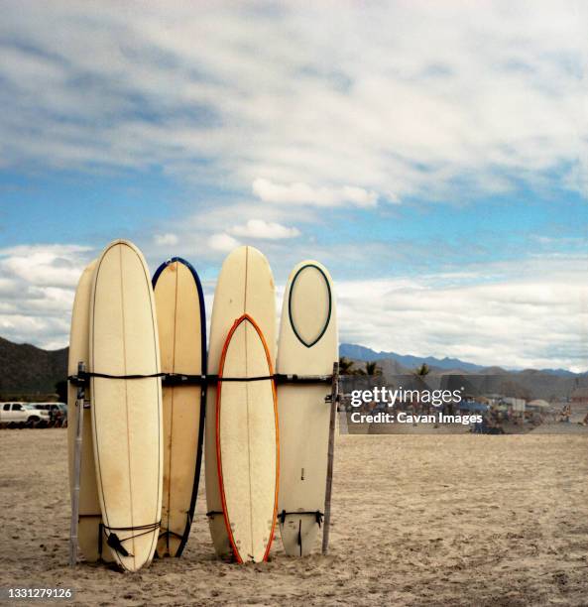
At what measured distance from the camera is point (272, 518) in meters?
6.59

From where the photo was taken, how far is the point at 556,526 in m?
7.91

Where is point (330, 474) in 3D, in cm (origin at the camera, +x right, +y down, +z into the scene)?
(32, 147, 659)

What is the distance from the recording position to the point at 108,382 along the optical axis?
6207 mm

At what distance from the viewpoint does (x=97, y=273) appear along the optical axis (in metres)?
6.30

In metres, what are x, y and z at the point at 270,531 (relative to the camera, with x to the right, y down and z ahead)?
(-0.20, 1.95, 6.58)

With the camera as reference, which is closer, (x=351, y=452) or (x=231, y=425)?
(x=231, y=425)

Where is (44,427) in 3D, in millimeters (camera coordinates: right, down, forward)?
(-8877, 4421, 27281)

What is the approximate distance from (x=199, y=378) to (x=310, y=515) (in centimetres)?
160

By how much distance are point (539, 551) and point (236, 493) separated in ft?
8.99

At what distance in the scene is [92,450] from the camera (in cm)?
639

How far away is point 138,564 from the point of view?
6.21 m

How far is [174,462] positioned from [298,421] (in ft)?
3.78

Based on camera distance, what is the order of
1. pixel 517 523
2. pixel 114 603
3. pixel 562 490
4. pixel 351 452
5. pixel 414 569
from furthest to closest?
1. pixel 351 452
2. pixel 562 490
3. pixel 517 523
4. pixel 414 569
5. pixel 114 603

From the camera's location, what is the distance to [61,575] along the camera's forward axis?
6.04 metres

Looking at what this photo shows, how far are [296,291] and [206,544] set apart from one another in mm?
2690

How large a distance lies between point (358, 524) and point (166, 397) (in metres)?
2.83

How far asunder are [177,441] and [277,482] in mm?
940

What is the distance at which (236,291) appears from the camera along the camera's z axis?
6773 mm

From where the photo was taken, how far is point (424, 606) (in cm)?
524

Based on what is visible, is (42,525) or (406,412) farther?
(406,412)

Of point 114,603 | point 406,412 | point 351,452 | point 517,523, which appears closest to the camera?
point 114,603

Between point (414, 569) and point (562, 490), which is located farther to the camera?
point (562, 490)
